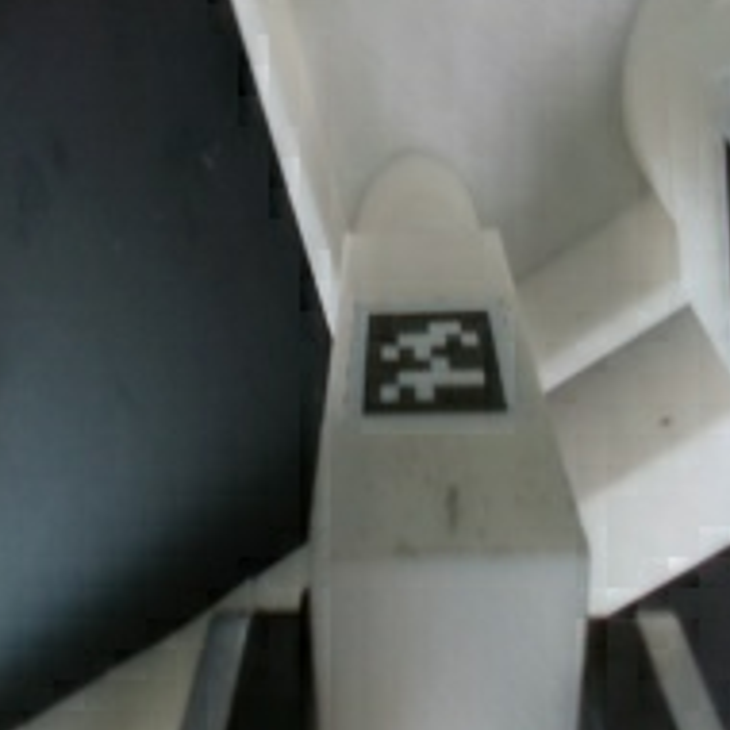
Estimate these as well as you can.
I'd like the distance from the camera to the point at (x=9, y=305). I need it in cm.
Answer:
16.1 cm
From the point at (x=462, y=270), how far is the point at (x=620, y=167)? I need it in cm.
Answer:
6.5 cm
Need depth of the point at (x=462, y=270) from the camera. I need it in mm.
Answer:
97 mm
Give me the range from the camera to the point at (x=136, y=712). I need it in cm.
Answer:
17.8 cm
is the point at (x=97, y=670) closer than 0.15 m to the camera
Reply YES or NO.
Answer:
NO
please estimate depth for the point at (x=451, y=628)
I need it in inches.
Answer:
2.5 in
